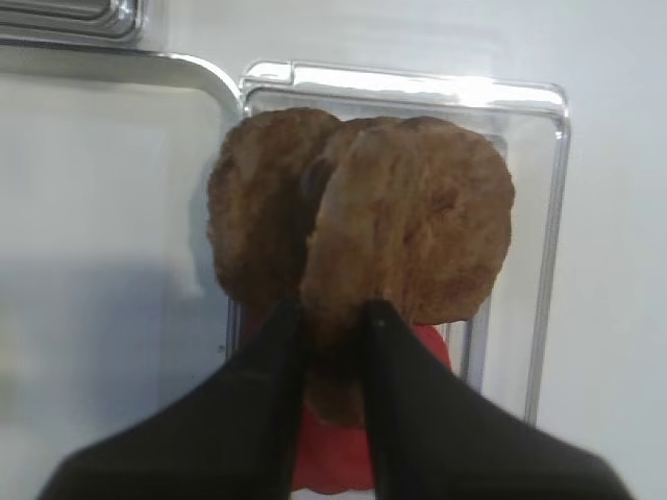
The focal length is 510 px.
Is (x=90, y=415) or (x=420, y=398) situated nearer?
(x=420, y=398)

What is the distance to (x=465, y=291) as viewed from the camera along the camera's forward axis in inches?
8.98

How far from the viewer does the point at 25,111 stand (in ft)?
0.793

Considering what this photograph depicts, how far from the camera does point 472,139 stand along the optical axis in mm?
205

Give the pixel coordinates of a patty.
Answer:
(401,234)

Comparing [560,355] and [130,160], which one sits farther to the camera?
[560,355]

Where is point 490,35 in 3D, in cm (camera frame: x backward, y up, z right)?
(-25.2, 9.8, 7.6)

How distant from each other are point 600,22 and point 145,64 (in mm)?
219

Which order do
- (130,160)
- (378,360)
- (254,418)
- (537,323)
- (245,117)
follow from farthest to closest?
1. (537,323)
2. (130,160)
3. (245,117)
4. (378,360)
5. (254,418)

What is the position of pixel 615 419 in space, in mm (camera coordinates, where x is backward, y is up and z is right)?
(-277, -100, 150)

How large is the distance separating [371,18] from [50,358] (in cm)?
23.1

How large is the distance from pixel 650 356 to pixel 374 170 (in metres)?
0.235

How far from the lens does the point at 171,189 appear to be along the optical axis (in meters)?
0.249

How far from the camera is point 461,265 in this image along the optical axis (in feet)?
0.732

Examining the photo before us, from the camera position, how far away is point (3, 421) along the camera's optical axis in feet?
0.847

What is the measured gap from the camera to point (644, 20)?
0.838 ft

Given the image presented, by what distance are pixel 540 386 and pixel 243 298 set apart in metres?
0.172

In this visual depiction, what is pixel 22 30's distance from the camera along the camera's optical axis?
20.2cm
